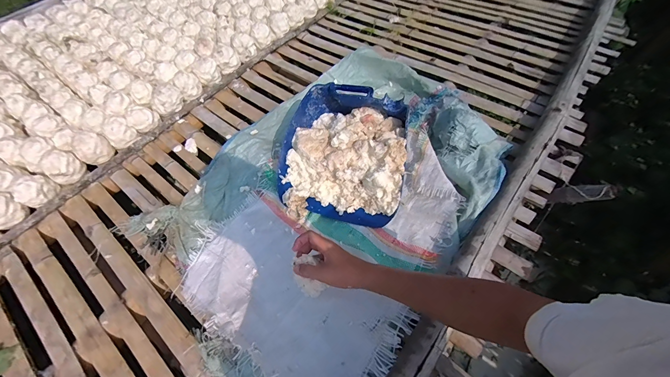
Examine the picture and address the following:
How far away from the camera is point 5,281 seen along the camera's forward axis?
27.68 inches

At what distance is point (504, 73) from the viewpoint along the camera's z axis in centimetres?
94.6

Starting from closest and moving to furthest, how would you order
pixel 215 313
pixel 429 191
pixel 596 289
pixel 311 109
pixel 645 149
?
pixel 215 313 < pixel 429 191 < pixel 311 109 < pixel 596 289 < pixel 645 149

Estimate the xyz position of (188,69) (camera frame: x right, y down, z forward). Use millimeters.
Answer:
(-485, -394, 994)

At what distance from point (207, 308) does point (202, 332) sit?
0.045 m

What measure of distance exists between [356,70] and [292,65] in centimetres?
25.7

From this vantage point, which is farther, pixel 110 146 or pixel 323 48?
pixel 323 48

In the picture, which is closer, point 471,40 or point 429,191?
point 429,191

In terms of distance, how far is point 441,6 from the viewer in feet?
4.030

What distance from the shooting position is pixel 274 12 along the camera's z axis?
1.148 metres

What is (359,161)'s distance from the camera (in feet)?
2.314

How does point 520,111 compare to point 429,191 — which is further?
point 520,111

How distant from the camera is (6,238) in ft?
2.477

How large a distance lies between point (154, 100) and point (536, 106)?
1.147 metres

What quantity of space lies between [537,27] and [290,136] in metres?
0.984

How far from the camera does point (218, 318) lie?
565 mm

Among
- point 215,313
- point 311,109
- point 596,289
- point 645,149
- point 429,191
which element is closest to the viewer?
point 215,313

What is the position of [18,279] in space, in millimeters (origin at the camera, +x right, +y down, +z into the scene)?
(-738, 212, 702)

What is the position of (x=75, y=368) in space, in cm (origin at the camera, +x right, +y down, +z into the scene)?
(-51.3, 35.7, 59.6)

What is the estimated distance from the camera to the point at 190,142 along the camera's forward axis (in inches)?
35.81

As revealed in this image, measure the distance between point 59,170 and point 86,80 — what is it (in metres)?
0.348

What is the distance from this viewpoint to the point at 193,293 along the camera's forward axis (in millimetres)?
636

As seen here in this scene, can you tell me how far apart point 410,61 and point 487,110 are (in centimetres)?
34.9
